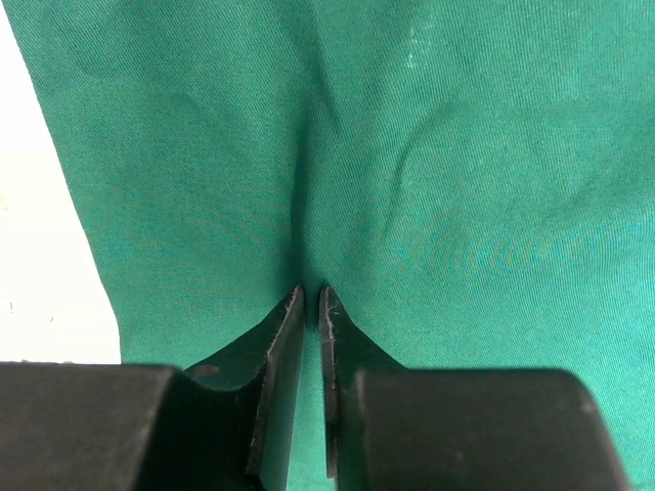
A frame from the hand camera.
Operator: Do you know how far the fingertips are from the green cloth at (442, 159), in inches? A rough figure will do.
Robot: 3
